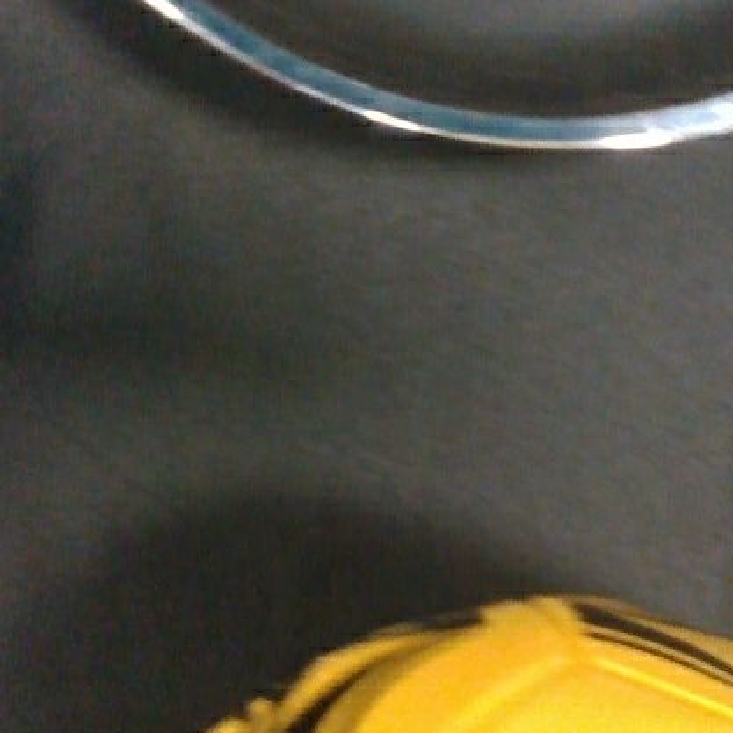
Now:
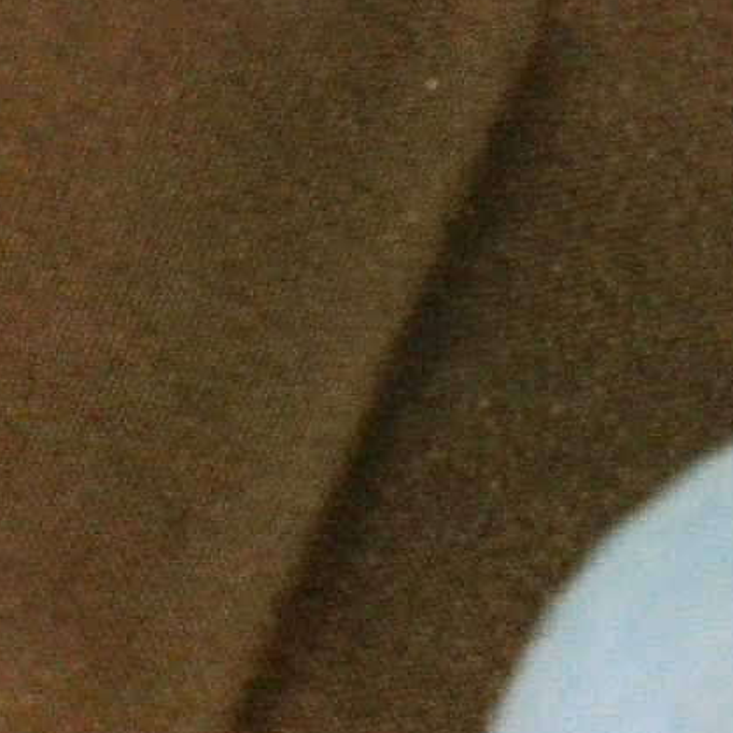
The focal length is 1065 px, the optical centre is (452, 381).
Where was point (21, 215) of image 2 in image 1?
out of view
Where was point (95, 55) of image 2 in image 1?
out of view
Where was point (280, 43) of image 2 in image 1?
out of view
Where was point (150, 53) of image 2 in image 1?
out of view
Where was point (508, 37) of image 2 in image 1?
out of view
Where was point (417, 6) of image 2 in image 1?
out of view
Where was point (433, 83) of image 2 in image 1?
out of view
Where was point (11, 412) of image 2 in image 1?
out of view
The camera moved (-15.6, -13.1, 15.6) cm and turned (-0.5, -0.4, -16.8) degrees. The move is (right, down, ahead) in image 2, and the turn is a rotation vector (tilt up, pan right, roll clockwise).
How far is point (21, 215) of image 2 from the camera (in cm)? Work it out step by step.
Match in image 1: out of view, so can't triangulate
Estimated depth: about 7.9 cm
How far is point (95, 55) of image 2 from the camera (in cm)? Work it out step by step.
Match in image 1: out of view, so can't triangulate
Estimated depth: about 7.8 cm
